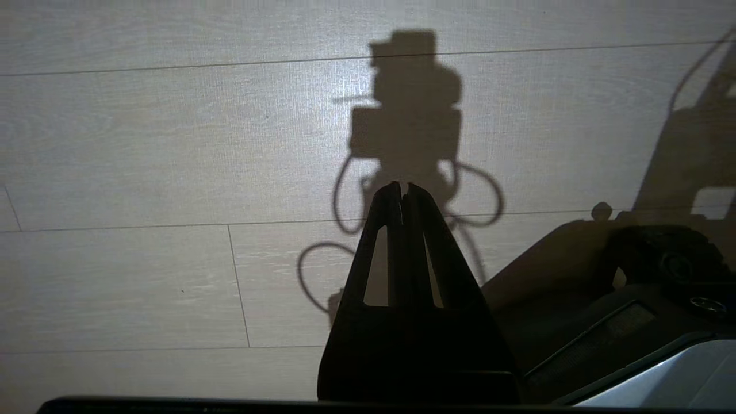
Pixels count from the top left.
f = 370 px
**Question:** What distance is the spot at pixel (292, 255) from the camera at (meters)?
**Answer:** 0.511 m

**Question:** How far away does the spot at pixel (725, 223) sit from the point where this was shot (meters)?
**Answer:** 0.485 m

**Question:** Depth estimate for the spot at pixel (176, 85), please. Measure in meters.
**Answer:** 0.444 m

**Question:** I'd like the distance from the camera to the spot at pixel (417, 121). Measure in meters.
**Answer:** 0.452 m

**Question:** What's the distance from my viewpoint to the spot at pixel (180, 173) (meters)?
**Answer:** 0.479 m

